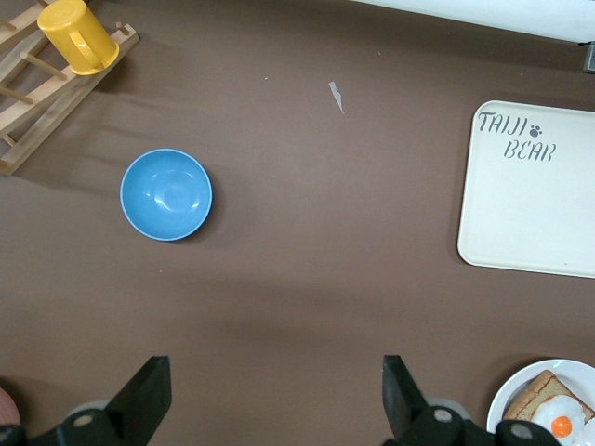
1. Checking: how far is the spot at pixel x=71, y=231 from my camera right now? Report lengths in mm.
574 mm.
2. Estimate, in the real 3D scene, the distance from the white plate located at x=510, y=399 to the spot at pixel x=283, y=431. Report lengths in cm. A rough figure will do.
37 cm.
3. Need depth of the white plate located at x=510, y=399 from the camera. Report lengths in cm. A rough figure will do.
57 cm.
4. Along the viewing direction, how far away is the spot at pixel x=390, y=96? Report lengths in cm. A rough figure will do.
57 cm.
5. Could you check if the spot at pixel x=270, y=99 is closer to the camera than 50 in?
Yes.
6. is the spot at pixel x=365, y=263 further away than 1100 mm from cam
No.
